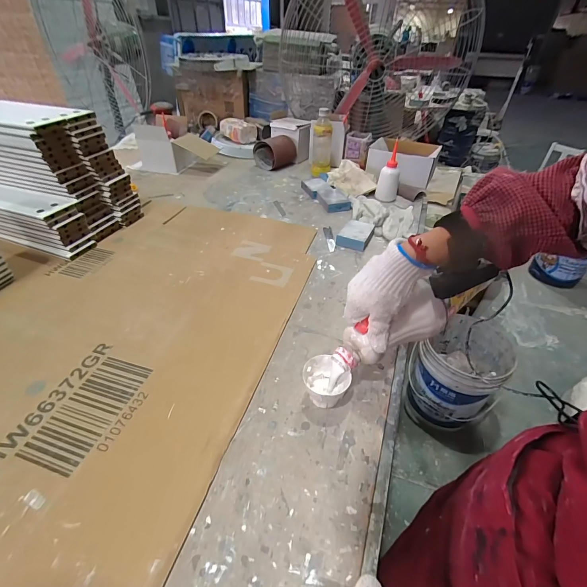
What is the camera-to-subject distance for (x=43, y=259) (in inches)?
26.40

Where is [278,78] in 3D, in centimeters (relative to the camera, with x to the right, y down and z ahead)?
(-6.5, -90.7, 134.6)

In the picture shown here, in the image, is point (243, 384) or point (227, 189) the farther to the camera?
point (227, 189)

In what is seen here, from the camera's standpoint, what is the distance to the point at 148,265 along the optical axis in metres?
0.67

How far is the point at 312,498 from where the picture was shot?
1.171 ft

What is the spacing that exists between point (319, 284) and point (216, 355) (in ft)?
0.86

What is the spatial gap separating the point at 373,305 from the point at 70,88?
1.86 meters

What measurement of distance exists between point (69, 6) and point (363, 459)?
1889mm

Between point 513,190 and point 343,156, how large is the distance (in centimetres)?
92.8

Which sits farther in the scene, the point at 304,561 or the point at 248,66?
the point at 248,66

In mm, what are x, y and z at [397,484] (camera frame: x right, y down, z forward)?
(358, 655, 1094)

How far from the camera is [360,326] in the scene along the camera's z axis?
0.41m

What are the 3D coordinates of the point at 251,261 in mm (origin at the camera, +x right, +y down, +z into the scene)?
(-91, -70, 699)

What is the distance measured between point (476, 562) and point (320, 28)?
1.81 m

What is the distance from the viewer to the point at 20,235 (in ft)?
2.24

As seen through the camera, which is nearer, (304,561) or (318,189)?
(304,561)

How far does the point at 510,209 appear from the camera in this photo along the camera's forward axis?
30.7 cm

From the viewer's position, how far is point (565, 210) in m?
0.30

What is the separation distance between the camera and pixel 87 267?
2.178 feet

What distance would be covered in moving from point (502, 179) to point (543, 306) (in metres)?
1.98

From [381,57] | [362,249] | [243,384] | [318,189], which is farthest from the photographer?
[381,57]

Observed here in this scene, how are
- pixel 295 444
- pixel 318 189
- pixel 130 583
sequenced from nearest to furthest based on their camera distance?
pixel 130 583 → pixel 295 444 → pixel 318 189

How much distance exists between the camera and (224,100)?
1.39 meters
